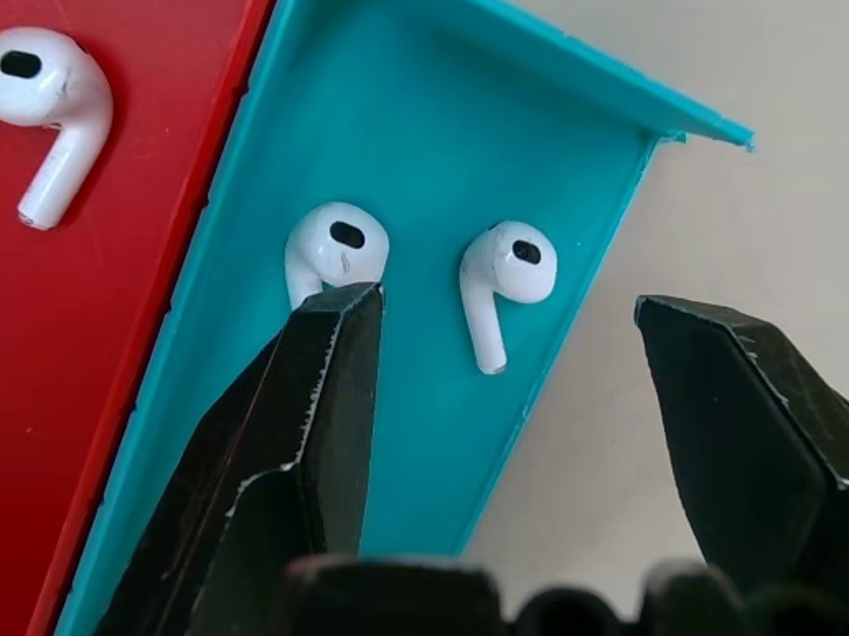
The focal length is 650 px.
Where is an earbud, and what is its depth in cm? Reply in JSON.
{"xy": [37, 78], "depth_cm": 9.8}
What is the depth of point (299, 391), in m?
0.068
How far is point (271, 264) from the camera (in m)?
0.125
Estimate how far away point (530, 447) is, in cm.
14.5
